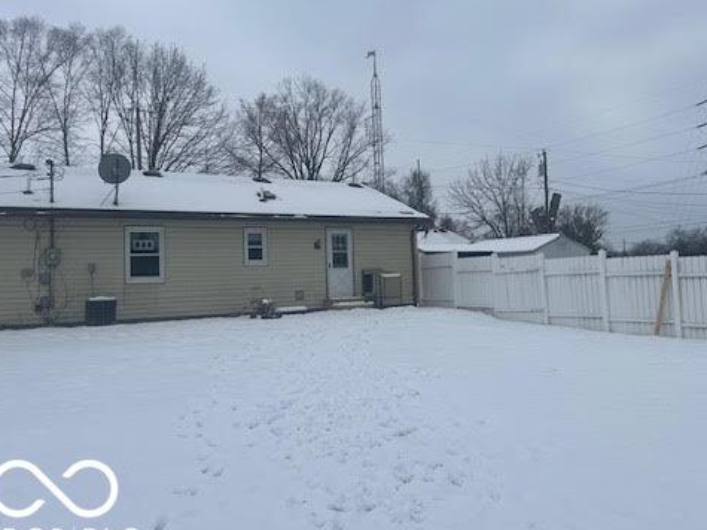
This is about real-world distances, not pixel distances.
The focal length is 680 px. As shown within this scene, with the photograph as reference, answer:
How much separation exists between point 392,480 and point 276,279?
1459 cm

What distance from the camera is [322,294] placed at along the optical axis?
2019cm

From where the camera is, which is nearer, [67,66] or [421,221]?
[421,221]

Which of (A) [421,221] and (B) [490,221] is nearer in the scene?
(A) [421,221]

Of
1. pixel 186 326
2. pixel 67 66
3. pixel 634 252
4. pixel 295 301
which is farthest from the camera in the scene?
pixel 634 252

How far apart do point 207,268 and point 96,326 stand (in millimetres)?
3302

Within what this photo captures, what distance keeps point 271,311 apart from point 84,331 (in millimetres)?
4680

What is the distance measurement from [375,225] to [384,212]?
563mm

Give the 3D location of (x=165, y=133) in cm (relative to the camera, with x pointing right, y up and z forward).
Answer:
(-1074, 759, 3979)

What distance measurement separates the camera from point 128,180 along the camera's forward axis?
19.7m

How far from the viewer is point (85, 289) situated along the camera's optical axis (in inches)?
665

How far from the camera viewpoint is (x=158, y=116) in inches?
1559

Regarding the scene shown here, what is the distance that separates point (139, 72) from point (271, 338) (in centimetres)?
3087

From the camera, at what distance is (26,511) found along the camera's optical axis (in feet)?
15.8

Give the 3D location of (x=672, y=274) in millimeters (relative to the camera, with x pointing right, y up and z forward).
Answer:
(5942, -185, 12444)

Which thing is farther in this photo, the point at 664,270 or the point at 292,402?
the point at 664,270

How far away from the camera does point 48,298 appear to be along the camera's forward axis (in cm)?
1638

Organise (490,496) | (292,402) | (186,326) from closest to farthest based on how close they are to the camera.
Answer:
(490,496), (292,402), (186,326)

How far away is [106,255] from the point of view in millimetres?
17211

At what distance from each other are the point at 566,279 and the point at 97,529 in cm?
1249

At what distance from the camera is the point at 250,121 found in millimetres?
45471

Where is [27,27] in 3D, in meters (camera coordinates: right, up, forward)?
(-16.95, 12.39, 36.32)

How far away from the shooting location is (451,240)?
46385 mm
